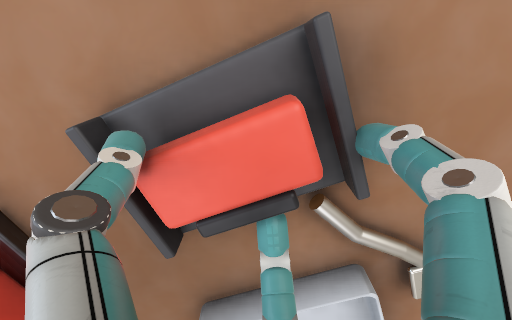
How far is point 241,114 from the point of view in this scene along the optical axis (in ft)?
0.378

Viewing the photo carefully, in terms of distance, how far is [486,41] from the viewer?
4.87 inches

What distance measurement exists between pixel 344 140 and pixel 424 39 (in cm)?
7.5

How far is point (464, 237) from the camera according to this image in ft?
0.166

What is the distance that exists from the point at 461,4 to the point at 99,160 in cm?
19.1

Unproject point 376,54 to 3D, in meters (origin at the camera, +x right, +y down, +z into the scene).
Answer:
(0.069, -0.060, 0.127)

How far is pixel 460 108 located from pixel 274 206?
13.3cm

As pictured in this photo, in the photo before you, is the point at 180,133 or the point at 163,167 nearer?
the point at 163,167

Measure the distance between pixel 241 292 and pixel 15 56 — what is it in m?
0.242

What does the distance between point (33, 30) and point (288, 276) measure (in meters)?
0.193

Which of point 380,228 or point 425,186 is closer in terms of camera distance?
point 425,186

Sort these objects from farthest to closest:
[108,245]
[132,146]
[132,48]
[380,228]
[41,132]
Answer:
[380,228]
[41,132]
[132,48]
[132,146]
[108,245]

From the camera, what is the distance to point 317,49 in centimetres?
10.1

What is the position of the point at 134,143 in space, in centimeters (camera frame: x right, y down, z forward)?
(-5.8, -0.8, 10.6)

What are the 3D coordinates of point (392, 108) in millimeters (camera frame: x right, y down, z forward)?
(86, -32, 140)

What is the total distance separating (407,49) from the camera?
126 millimetres

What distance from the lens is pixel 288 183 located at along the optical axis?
11.4 centimetres

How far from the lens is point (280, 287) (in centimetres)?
11.4

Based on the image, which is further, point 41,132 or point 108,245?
point 41,132

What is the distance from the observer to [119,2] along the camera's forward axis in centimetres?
11.7

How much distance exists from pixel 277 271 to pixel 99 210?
90 millimetres

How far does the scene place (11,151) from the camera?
153mm

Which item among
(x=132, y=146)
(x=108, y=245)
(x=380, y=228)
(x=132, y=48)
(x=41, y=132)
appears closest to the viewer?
(x=108, y=245)
